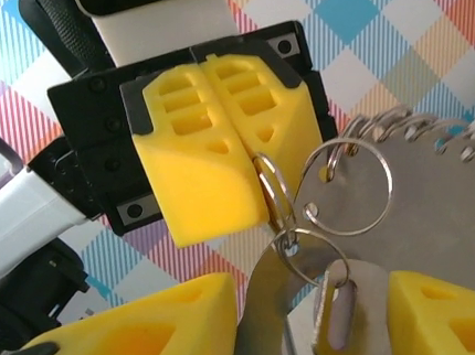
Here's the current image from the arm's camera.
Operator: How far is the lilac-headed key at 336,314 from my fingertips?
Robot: 0.8cm
